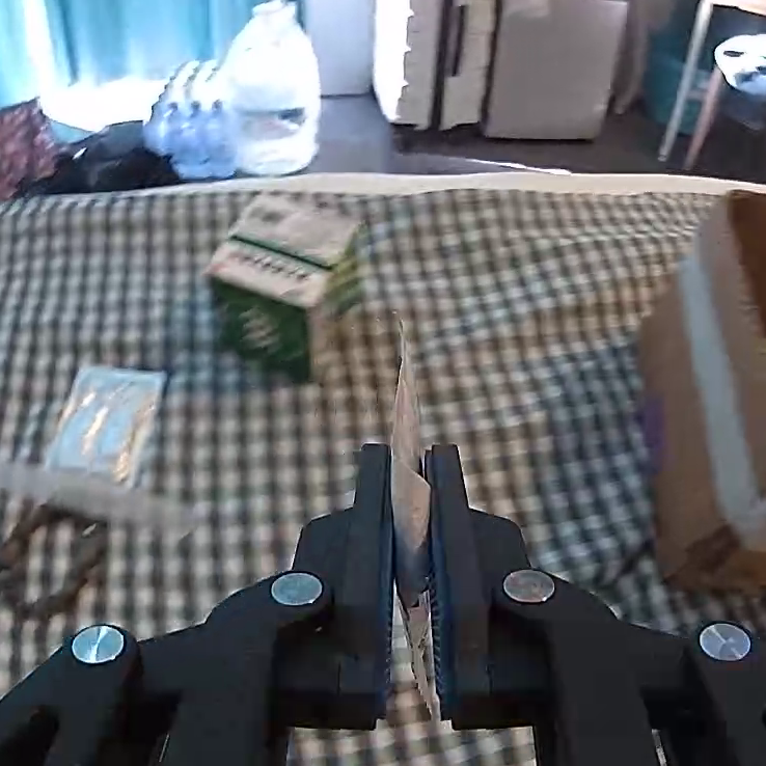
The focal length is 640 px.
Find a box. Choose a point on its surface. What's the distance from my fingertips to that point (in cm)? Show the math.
Where the fingertips would meet: pixel (401, 470), depth ≈ 13.1 cm
Box: pixel (285, 268), depth ≈ 39.2 cm
Ahead = object depth − fingertip depth = 39.2 − 13.1 = 26.1 cm
Right of the fingertips ≈ -7.2 cm
Down from the fingertips ≈ -5.7 cm
Total distance = √(ahead² + right² + down²) = √(26.1² + (-7.2)² + (-5.7)²) = 27.7 cm
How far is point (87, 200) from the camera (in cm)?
51.8
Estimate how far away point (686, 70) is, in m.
1.776
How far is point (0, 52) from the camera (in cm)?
154.4
